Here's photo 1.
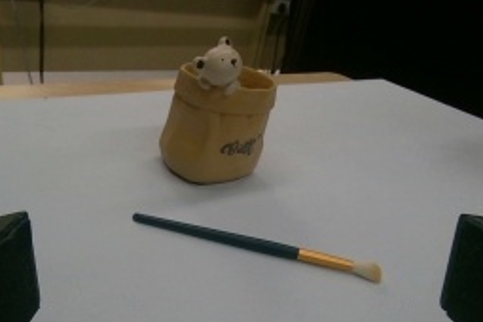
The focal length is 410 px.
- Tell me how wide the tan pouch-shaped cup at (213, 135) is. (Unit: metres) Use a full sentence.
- A gripper closing on the tan pouch-shaped cup at (213, 135) needs an opening of about 0.074 metres.
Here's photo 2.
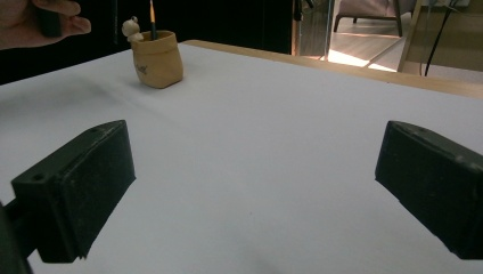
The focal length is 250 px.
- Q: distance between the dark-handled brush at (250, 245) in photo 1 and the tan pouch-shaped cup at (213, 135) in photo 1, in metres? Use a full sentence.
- The tan pouch-shaped cup at (213, 135) in photo 1 lies at a distance from the dark-handled brush at (250, 245) in photo 1 of about 0.088 metres.
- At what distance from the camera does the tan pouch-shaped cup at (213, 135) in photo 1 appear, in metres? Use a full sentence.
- The tan pouch-shaped cup at (213, 135) in photo 1 has a depth from the camera of 0.299 metres.
